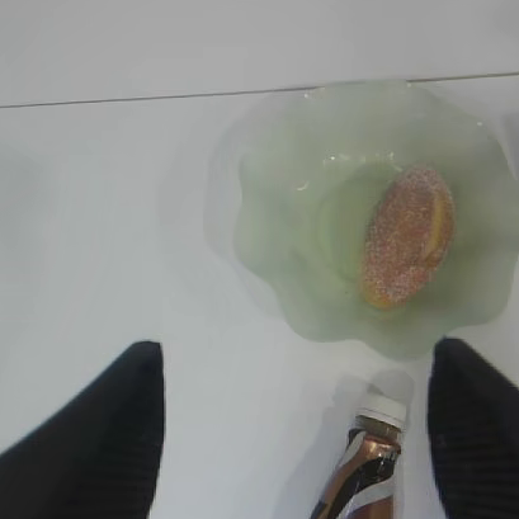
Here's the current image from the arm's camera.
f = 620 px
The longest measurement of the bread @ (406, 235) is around 4.6 in.
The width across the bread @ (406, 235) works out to 2.3 in.
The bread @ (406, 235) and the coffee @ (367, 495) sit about 6.9 in from each other.
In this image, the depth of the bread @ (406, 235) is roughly 17.6 in.
